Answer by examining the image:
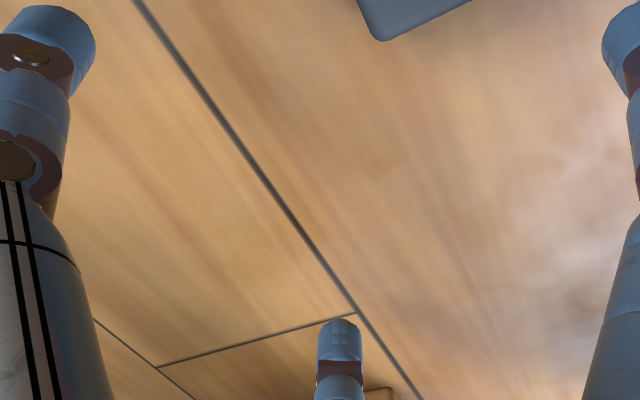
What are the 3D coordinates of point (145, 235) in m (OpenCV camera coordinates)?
(-0.082, 0.017, 0.205)

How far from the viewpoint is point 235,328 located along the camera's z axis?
245mm

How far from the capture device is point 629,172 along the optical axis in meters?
0.169

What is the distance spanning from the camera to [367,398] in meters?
0.269

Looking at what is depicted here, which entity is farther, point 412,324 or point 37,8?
point 412,324

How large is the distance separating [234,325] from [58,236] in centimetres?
18.9

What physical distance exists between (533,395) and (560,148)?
0.582 feet

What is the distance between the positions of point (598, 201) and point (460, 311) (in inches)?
3.30

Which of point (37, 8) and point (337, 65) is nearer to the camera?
point (37, 8)

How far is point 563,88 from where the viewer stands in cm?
15.1

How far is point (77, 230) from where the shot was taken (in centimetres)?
20.6

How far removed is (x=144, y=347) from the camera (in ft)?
0.860

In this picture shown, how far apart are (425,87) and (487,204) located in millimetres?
60

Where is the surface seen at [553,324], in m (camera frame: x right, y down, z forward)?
(0.120, 0.064, 0.227)

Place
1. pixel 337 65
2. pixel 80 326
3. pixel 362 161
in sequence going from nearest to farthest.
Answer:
pixel 80 326 < pixel 337 65 < pixel 362 161

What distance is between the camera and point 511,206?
183 millimetres

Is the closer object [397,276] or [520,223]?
[520,223]

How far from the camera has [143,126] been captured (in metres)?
0.170

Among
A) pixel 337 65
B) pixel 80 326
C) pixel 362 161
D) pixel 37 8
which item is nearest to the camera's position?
pixel 80 326

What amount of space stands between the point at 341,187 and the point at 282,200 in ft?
0.086

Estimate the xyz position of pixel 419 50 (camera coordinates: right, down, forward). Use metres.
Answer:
(0.033, -0.050, 0.146)

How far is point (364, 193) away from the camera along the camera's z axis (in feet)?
0.600

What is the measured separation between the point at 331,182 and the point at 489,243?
0.077 m
